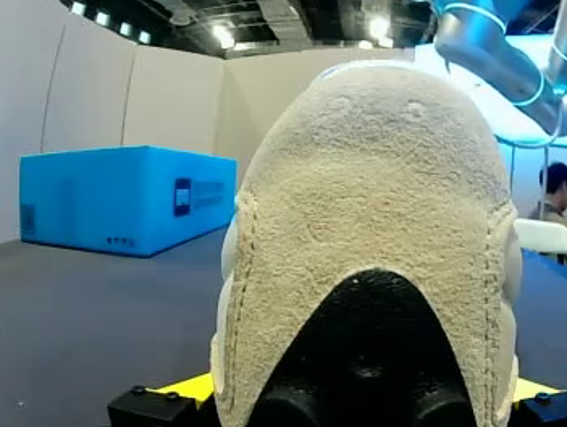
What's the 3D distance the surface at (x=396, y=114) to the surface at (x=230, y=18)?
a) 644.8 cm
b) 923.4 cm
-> a
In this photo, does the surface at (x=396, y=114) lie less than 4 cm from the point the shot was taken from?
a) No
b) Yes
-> a
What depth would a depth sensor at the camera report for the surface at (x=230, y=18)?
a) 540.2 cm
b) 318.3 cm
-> a
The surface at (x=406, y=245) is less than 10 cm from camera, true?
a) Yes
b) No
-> a
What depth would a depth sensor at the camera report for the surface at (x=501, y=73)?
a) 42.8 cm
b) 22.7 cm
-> a
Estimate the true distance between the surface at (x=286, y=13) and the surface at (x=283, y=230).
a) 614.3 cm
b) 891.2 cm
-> a
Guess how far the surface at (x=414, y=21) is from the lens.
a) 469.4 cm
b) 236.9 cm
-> a
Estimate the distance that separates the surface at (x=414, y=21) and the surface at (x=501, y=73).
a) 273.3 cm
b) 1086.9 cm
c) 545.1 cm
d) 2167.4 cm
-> c
